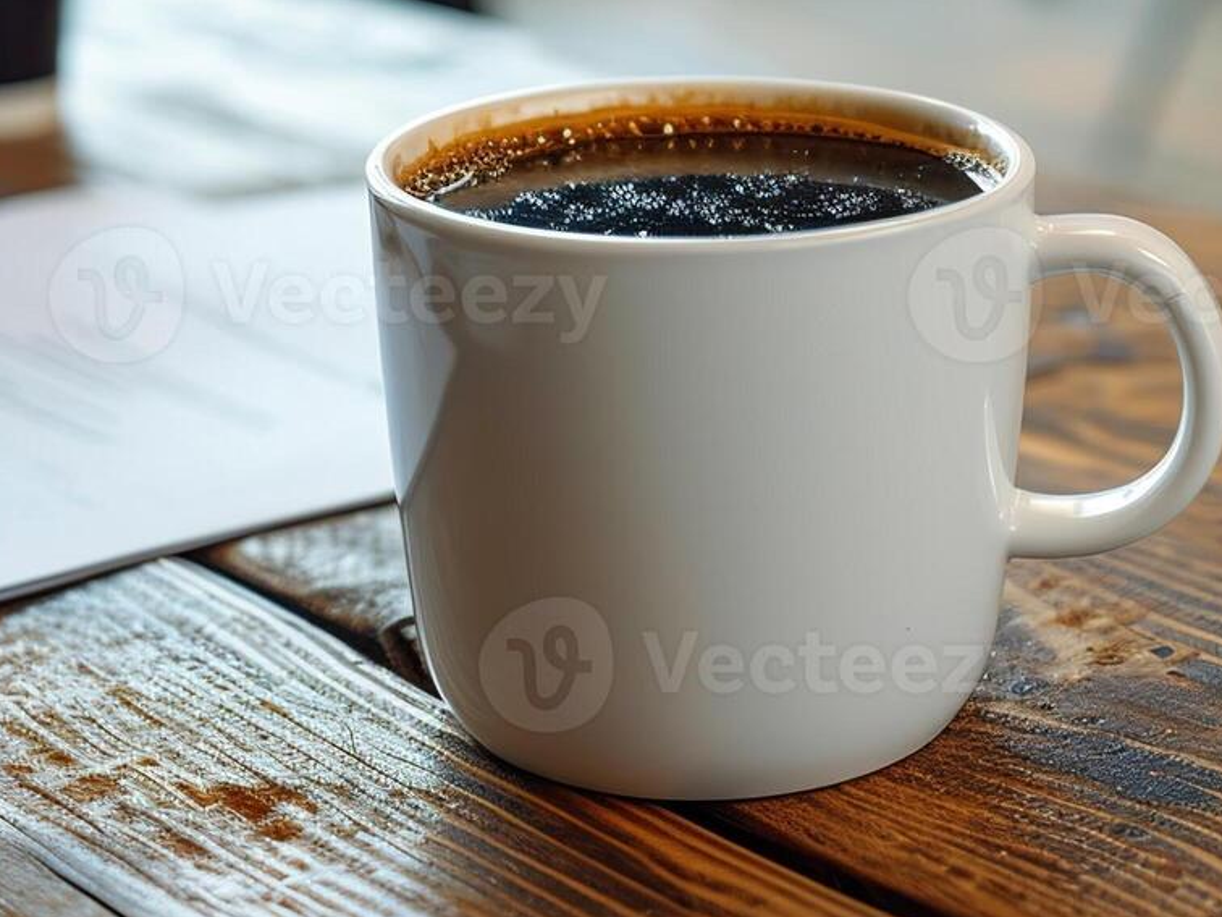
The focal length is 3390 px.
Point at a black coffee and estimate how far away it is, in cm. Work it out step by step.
Location: (697, 177)
Edges: (406, 181), (991, 172)
Size in pixels = √((991 - 406)² + (181 - 172)²) = 585 px
Actual size ≈ 9.0 cm
Distance = focal length · actual size / size in pixels = 3390 · 9.0 / 585 = 52.2 cm
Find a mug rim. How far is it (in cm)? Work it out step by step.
Location: (702, 243)
Edges: (364, 172), (1033, 157)
Size in pixels = √((1033 - 364)² + (172 - 157)²) = 669 px
Actual size ≈ 9.9 cm
Distance = focal length · actual size / size in pixels = 3390 · 9.9 / 669 = 50.2 cm
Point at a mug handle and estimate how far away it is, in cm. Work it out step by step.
Location: (1195, 400)
Edges: (1114, 547), (1153, 230)
Size in pixels = √((1153 - 1114)² + (547 - 230)²) = 319 px
Actual size ≈ 4.8 cm
Distance = focal length · actual size / size in pixels = 3390 · 4.8 / 319 = 51.0 cm
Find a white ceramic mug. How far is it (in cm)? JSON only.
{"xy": [739, 458], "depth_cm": 48.1}
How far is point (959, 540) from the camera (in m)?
0.501
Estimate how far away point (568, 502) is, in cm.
48.6
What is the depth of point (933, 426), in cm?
49.2
